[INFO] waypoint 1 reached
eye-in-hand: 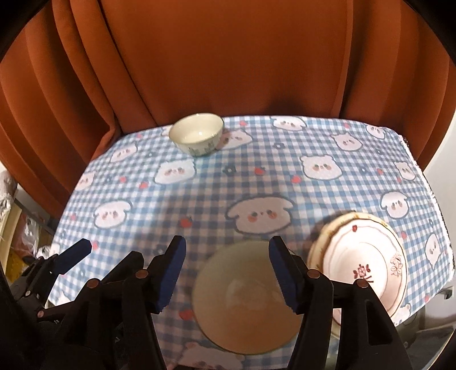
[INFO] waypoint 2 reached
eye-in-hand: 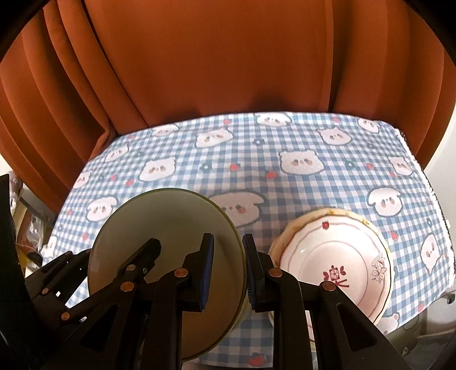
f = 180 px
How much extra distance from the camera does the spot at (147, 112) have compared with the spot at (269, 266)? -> approx. 41.0 centimeters
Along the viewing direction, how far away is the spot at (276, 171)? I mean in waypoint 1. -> approx. 35.9 centimeters
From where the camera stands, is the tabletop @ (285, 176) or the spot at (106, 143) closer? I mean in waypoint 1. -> the tabletop @ (285, 176)
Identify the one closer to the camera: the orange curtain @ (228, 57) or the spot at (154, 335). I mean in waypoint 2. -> the spot at (154, 335)
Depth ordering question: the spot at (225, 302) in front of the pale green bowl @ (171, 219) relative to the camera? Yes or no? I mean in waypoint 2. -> yes
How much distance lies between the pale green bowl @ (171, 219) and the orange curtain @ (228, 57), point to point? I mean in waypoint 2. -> approx. 43.2 centimeters
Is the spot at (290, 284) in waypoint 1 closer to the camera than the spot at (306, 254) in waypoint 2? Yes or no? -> yes
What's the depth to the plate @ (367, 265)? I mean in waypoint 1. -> approx. 19.6 centimeters
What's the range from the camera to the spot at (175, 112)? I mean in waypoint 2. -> approx. 50.4 centimeters
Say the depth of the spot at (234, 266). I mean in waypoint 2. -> approx. 9.8 centimeters
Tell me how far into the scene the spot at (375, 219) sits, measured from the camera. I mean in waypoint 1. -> approx. 21.8 centimeters
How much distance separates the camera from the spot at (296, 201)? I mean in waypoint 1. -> approx. 31.1 centimeters
